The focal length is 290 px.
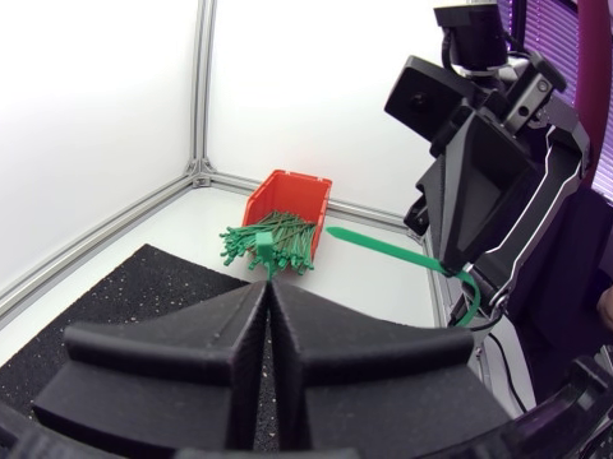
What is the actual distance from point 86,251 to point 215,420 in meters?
0.603

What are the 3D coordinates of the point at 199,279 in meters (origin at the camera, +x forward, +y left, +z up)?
(0.480, 0.185, -0.091)

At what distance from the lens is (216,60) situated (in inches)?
27.17

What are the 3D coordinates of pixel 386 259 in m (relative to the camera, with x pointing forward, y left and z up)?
(0.654, -0.186, -0.071)

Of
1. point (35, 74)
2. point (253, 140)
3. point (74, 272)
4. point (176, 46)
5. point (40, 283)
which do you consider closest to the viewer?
point (35, 74)

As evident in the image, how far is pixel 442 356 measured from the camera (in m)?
0.042

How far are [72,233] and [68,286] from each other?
12.2cm

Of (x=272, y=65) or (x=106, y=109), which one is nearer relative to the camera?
(x=106, y=109)

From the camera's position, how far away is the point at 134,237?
1.825 feet

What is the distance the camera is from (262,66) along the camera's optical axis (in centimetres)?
67.9

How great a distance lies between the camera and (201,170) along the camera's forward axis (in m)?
0.827

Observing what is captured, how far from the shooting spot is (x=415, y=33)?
0.559m

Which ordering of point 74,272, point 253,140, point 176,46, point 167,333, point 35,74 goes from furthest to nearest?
point 253,140 > point 176,46 > point 74,272 > point 35,74 > point 167,333

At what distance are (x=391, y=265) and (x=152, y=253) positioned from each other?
510mm

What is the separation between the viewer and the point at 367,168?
2.480 feet

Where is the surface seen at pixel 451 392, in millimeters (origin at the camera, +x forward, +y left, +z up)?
(35, -23, -25)

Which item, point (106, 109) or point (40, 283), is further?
point (106, 109)

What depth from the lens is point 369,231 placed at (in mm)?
756

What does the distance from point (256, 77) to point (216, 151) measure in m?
0.260

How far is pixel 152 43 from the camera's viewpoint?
19.51 inches

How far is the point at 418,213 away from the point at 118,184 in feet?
2.032

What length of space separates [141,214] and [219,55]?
1.614ft

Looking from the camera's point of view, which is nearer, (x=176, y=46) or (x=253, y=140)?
(x=176, y=46)
